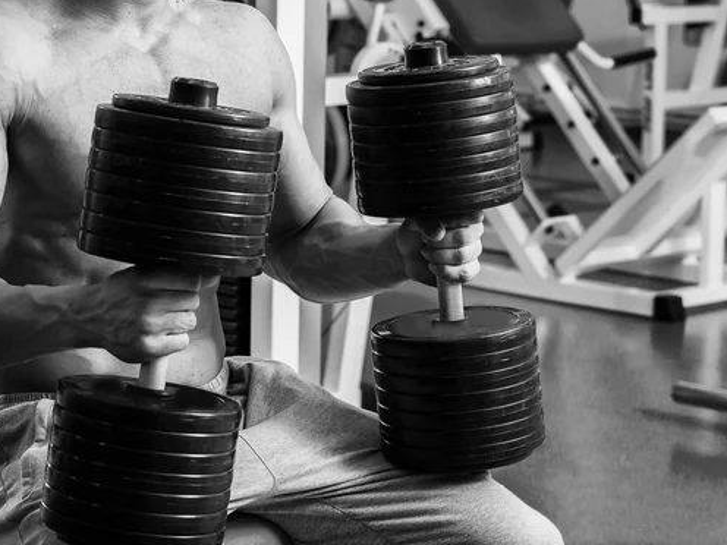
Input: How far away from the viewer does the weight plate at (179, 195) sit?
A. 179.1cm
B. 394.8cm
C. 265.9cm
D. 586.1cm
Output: C
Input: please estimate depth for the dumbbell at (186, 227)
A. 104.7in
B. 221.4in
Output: A
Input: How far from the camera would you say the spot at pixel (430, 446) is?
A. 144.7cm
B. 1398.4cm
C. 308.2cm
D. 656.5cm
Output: C
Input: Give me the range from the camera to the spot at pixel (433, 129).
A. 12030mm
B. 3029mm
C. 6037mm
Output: B
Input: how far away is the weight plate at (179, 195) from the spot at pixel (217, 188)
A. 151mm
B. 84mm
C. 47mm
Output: C
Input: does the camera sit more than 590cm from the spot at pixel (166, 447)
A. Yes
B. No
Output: B
